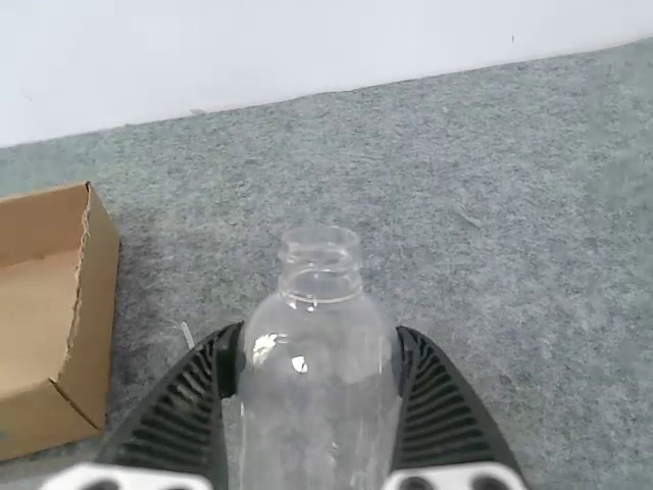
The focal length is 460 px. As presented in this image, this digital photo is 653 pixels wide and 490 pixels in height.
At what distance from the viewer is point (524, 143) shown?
0.417 meters

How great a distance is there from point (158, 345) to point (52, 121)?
1.029ft

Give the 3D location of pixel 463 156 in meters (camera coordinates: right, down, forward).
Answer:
(0.114, -0.080, 0.411)

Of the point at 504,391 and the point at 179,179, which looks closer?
the point at 504,391

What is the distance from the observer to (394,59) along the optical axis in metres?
0.494

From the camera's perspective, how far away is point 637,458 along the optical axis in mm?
230

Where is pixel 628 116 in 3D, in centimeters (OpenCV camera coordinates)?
(27.4, -12.1, 43.3)

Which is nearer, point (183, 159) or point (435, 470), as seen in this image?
point (435, 470)

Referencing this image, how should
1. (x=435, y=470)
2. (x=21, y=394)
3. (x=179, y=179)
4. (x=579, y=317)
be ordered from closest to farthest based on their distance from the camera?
(x=435, y=470) < (x=21, y=394) < (x=579, y=317) < (x=179, y=179)

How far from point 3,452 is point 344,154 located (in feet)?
1.066

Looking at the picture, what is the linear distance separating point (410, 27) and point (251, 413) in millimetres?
454

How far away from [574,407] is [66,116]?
20.17 inches

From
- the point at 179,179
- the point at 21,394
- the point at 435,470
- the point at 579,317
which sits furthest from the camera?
the point at 179,179

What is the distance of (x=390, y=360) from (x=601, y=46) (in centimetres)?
56.4

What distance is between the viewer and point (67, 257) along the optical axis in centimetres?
36.2

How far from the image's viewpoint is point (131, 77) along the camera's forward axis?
0.457 metres

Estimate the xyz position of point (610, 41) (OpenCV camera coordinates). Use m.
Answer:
(0.315, -0.235, 0.527)

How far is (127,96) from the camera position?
470 mm

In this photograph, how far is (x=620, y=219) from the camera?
0.344 m

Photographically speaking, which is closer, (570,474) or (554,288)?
(570,474)

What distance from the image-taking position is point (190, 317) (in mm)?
316

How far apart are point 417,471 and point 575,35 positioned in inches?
22.58

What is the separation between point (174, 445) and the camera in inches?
3.43
